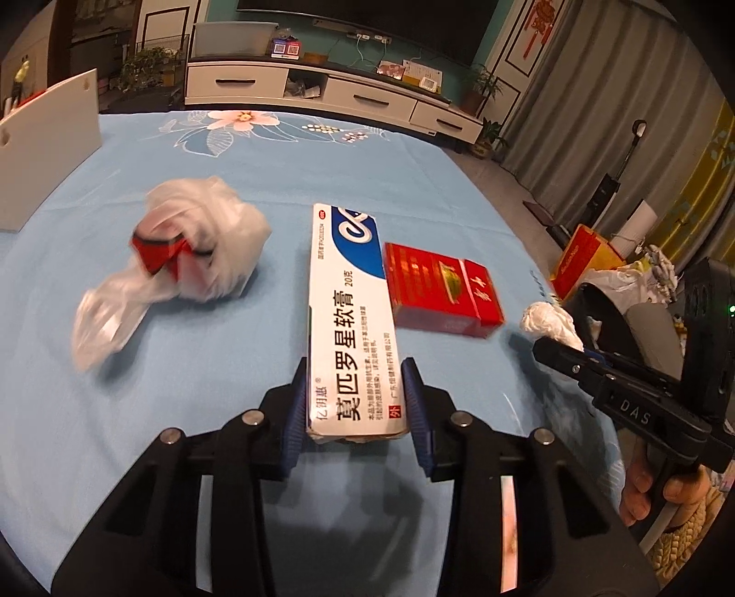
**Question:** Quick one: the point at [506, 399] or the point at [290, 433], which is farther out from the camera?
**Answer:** the point at [506, 399]

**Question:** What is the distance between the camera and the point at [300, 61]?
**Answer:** 117.0 cm

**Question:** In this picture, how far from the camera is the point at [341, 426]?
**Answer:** 9.3 cm

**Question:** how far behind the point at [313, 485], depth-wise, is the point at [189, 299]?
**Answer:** 3.9 cm

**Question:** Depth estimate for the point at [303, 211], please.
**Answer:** 22.3 cm

